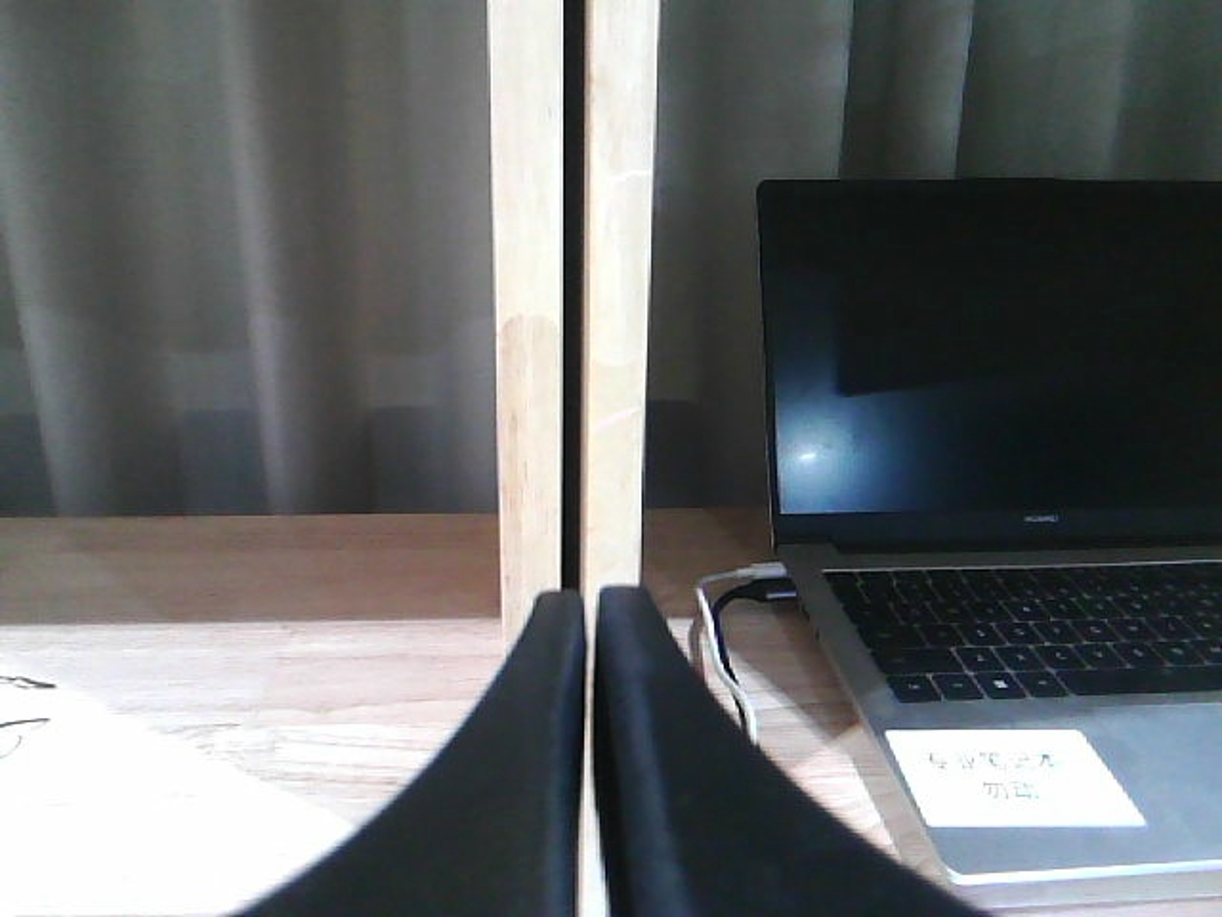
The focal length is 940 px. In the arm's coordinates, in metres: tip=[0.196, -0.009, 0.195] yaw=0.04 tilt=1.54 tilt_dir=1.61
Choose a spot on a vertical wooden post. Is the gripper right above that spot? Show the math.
Vertical wooden post: at (615, 306)
Going straight down, the gripper lands: below the image
Offset right in the image ≈ 0.009 m
Offset up in the image ≈ 0.150 m
Image right, in the arm's axes = (cos(yaw), sin(yaw)) = (cos(0.04), sin(0.04)) = (0.999, 0.040)
Image up, in the arm's axes = (-sin(yaw), cos(yaw)) = (-0.040, 0.999)
Move = offset right × image right + offset up × image up = 0.009 × (0.999, 0.040) + 0.150 × (-0.040, 0.999) = (0.003, 0.150) m
New position = tip + move = (0.196, -0.009) + (0.003, 0.150) = (0.199, 0.141) m
Length of the move = √(0.003² + 0.150²) = 0.150 m
Lined up (within 0.02 m)? 0.150 ≥ 0.02, so no
